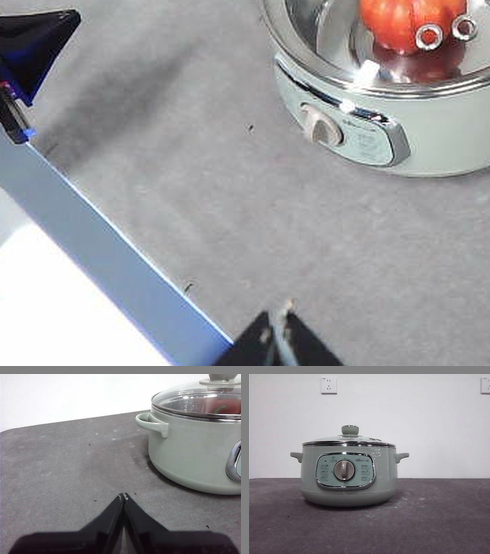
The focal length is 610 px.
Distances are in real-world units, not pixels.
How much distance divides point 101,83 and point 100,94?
0.013 metres

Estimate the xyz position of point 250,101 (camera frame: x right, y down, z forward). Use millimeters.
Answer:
(5, -77, 581)

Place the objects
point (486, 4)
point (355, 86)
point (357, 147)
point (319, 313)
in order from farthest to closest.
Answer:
point (486, 4)
point (319, 313)
point (357, 147)
point (355, 86)

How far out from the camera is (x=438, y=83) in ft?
1.240

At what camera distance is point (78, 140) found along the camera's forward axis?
62.4 centimetres

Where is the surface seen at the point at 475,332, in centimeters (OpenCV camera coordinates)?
(16.6, 10.8, 43.3)

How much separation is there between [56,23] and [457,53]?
319mm

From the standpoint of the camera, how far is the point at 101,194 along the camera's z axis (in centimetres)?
58.7

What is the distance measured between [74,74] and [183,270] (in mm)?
266

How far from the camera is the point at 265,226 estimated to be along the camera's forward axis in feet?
1.712

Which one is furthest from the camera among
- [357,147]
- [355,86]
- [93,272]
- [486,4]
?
[93,272]

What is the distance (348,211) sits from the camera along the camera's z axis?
19.84 inches

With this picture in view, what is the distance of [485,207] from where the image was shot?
0.469 m

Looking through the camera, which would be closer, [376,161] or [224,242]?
[376,161]

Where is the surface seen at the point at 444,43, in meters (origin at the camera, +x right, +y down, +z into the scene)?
(0.157, -0.110, 0.484)

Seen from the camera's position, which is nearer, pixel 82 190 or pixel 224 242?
pixel 224 242

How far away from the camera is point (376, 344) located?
452mm

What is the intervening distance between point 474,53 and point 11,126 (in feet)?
1.235

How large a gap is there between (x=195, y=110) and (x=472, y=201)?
0.885 ft

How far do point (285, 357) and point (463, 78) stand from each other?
31.1 centimetres

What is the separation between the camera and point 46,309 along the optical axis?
0.565 m

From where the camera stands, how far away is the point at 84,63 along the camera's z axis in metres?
0.667
